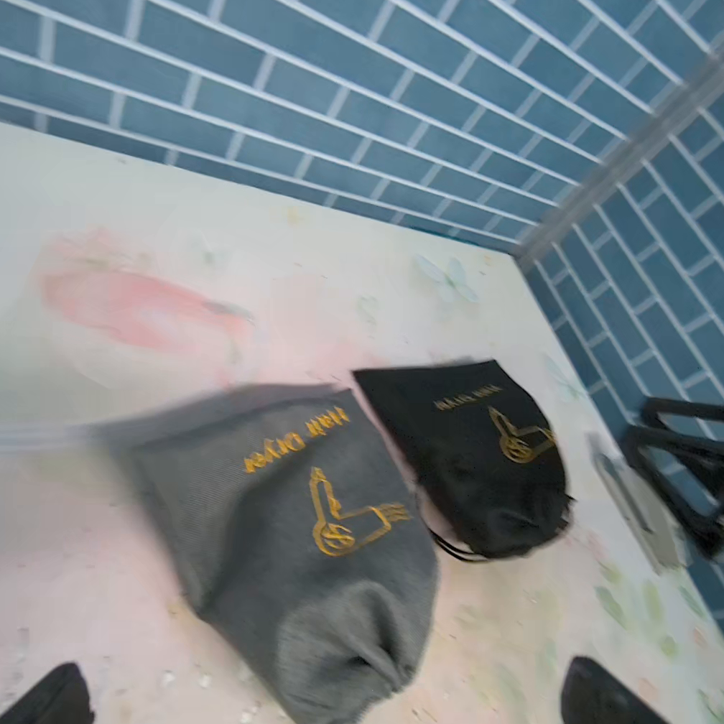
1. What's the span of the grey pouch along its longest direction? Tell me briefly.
Based on the photo, the length of the grey pouch is estimated at 238 mm.
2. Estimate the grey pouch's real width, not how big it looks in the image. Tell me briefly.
Measured across, the grey pouch comes to 165 mm.
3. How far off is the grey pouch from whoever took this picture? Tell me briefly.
The distance between the lens and the grey pouch is 295 mm.
